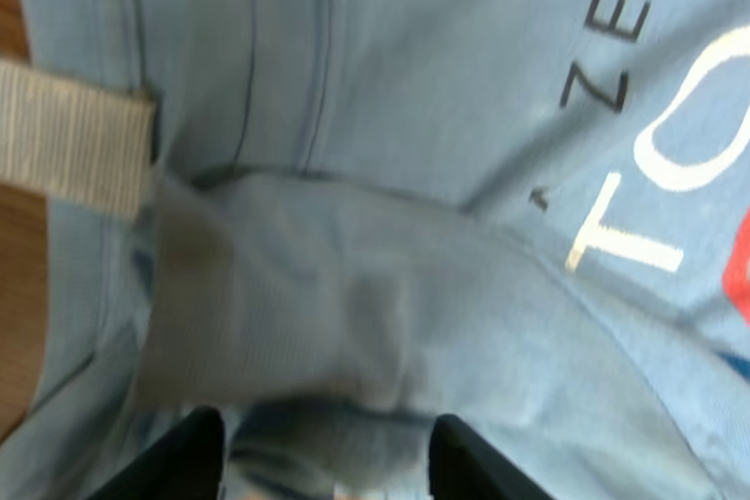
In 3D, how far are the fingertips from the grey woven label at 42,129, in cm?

9.2

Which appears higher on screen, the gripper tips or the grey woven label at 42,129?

the grey woven label at 42,129

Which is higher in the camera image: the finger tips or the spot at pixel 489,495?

the finger tips

